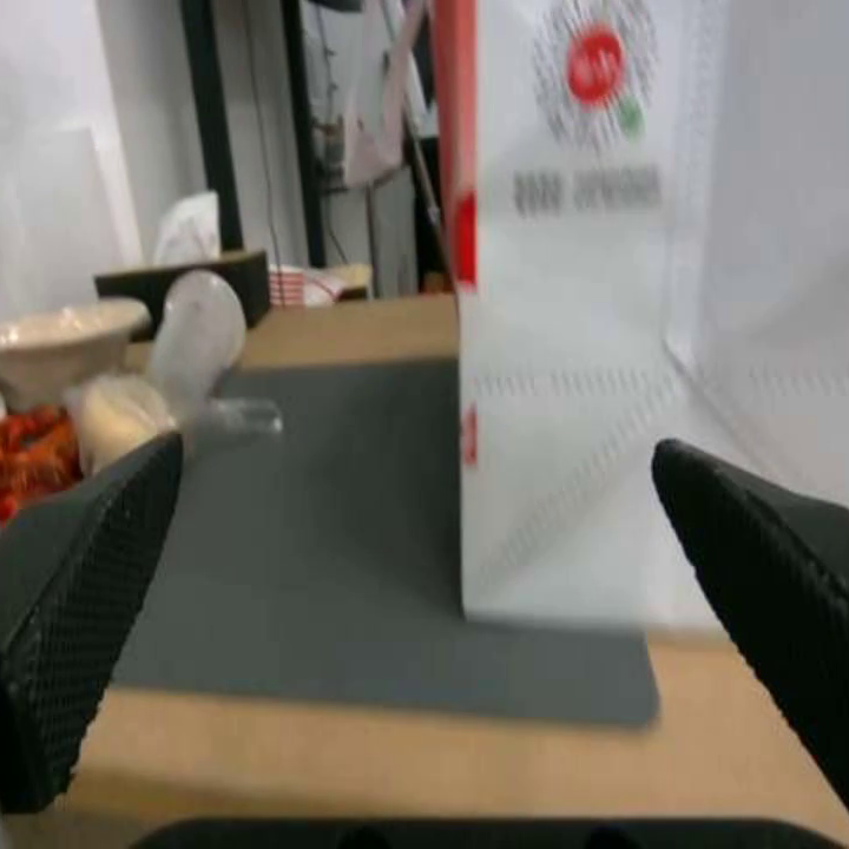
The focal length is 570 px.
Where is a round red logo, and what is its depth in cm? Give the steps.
Location: (594, 66)
Edges: (566, 66), (623, 66)
Size in the image = 623 - 566 = 57 px
Actual size: about 1.9 cm
Distance = focal length * actual size / size in the image = 570 * 1.9 / 57 = 19.0 cm
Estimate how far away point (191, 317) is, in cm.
58.3
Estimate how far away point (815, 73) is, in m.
0.178
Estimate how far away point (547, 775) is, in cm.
21.2
